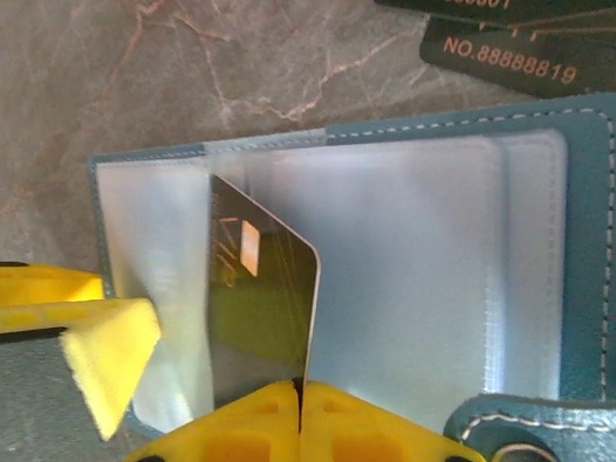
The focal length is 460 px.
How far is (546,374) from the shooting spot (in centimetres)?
8.2

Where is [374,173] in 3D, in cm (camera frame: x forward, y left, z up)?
(9.9, -1.4, 1.2)

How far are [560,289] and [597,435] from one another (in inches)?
0.95

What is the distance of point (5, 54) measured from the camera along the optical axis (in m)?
0.218

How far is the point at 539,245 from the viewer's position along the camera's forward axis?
81 mm

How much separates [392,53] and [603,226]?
5.4cm

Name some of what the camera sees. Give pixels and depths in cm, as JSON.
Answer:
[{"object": "teal card holder", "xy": [597, 192], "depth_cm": 7.6}, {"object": "dark card", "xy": [258, 310], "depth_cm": 11.1}]

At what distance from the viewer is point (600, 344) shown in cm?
7.8

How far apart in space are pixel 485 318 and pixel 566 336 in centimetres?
1.4

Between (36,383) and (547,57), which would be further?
(36,383)

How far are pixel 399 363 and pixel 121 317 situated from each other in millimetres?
81

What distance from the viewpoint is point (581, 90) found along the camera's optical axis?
78 millimetres

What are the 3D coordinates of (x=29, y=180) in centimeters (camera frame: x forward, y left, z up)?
(21.4, 13.2, 2.4)

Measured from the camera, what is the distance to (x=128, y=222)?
0.509 ft

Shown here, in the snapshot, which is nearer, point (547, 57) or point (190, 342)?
point (547, 57)

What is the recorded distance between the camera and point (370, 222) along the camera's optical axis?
0.329 ft

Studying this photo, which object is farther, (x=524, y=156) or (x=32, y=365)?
(x=32, y=365)

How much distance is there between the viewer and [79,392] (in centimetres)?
11.6
